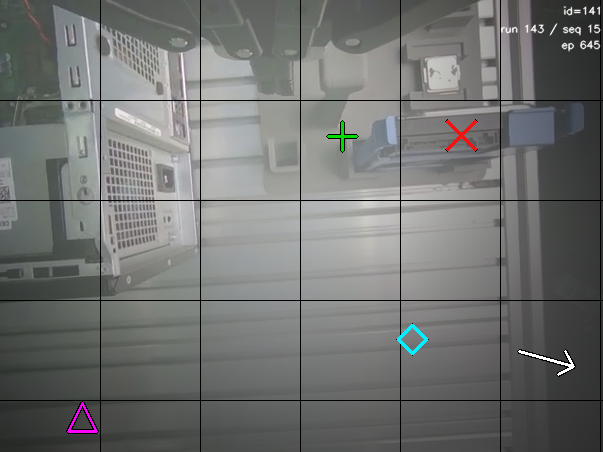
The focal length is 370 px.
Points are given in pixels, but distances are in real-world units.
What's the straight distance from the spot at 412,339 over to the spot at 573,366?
About 47.1in.
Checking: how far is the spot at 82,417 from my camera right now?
About 15.4in.
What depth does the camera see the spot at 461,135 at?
About 8.5in.
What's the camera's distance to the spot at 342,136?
About 14.4in.
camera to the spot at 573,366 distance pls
About 47.8in.
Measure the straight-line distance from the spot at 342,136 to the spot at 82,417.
About 15.8in.
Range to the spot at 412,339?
About 15.0in.
